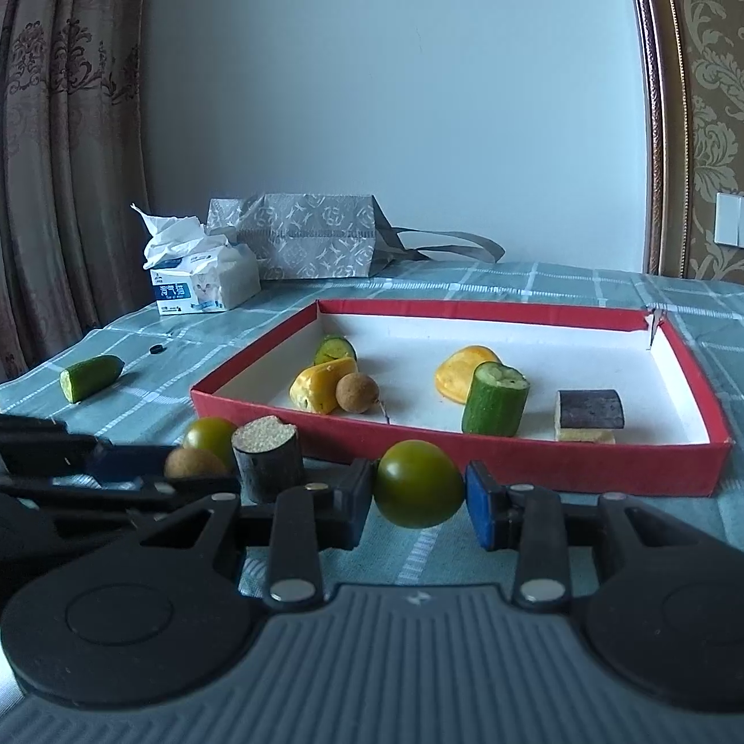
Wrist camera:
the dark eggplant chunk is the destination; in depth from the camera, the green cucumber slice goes closer
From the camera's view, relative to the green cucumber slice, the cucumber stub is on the right.
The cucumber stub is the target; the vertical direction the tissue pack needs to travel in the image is down.
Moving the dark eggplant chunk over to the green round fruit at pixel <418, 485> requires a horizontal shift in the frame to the right.
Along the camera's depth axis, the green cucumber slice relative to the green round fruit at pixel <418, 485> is farther.
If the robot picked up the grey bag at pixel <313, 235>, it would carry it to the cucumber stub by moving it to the right in the frame.
